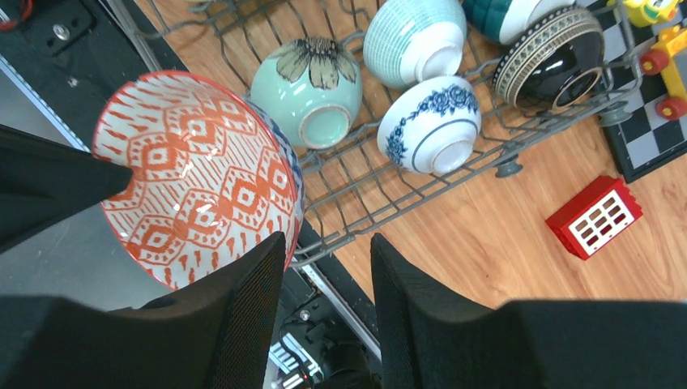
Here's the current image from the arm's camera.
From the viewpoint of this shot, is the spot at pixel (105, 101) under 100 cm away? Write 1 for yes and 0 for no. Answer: 1
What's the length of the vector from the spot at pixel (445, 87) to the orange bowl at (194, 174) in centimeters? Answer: 24.9 cm
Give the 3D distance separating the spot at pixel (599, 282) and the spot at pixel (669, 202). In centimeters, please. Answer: 14.5 cm
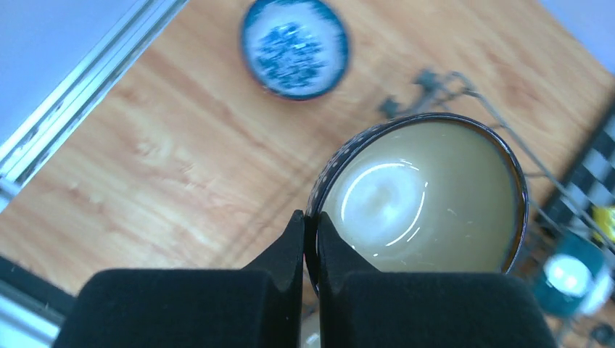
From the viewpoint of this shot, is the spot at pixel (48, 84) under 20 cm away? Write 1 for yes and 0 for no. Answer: 0
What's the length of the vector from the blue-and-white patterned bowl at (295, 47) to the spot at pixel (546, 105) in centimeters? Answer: 41.0 cm
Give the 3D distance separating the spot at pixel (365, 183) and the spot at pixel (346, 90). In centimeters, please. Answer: 26.5 cm
